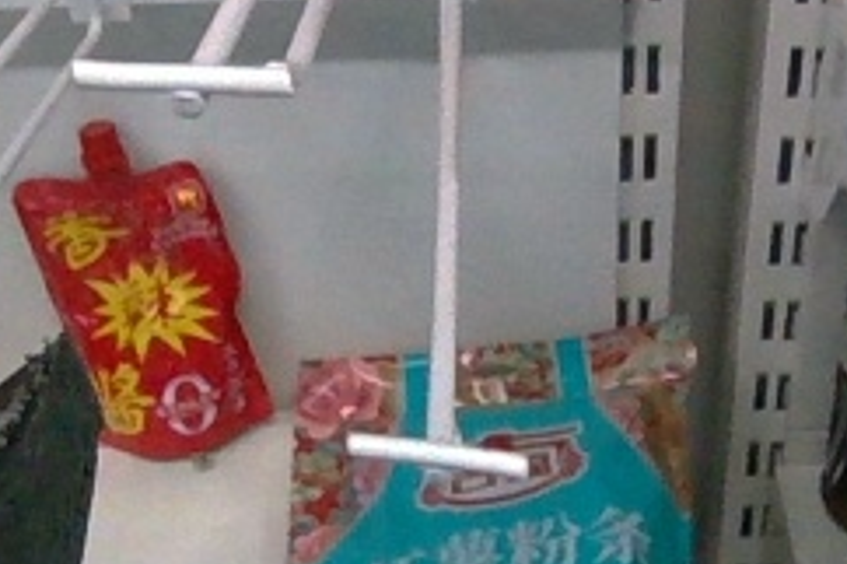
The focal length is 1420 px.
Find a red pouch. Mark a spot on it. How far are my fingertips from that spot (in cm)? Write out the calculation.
Where the fingertips would meet: pixel (661, 407), depth ≈ 10.0 cm
Red pouch: pixel (131, 250), depth ≈ 66.6 cm
Ahead = object depth − fingertip depth = 66.6 − 10.0 = 56.6 cm
Right of the fingertips ≈ -20.0 cm
Down from the fingertips ≈ 5.4 cm
Straight-line distance = √(ahead² + right² + down²) = √(56.6² + (-20.0)² + 5.4²) = 60.3 cm
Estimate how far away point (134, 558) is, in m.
0.650
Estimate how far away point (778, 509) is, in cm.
76.2
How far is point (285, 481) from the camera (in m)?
0.691
